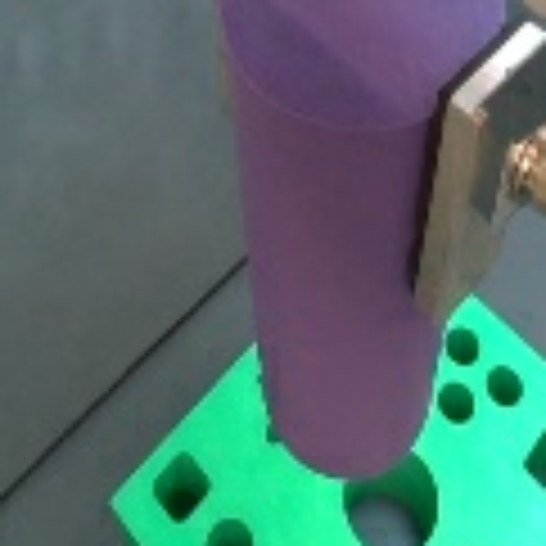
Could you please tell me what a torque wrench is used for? A torque wrench is used to tighten a bolt or nut to a specific torque.
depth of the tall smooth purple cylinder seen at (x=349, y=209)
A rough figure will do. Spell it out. Twelve centimetres
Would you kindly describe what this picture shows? A smooth purple cylinder stands beside a metal gripper jaw, above a bright green board with round and square-cornered holes, against a dark grey surface.
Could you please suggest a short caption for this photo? Purple cylinder above a green perforated board
